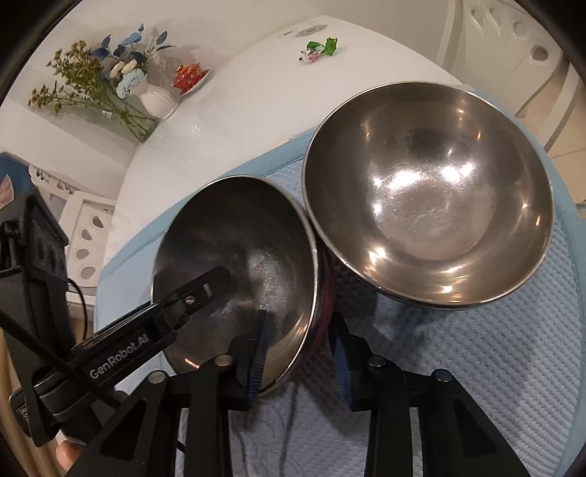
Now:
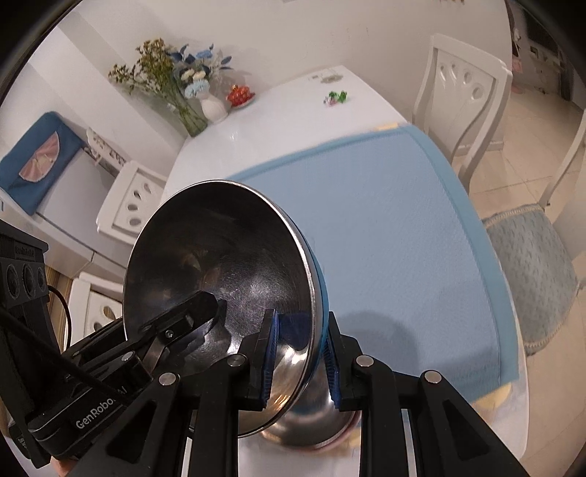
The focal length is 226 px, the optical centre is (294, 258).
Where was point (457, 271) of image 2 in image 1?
out of view
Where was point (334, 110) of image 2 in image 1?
[320, 66]
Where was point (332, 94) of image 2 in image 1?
[311, 45]
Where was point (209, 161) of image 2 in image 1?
[146, 181]
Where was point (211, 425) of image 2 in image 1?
on the gripper
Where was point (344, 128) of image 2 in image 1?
[338, 98]
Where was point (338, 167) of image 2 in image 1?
hidden
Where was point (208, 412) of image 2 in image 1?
on the gripper
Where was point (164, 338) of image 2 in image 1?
on the gripper
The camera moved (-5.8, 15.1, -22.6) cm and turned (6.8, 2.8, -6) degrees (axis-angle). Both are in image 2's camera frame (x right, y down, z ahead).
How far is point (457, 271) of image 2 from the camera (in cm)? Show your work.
Match in image 1: out of view, so can't triangulate
Depth ≈ 24.7 cm
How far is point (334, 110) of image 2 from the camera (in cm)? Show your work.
Match in image 1: (320, 66)
Lens distortion: too large to triangulate
Depth ≈ 50.8 cm
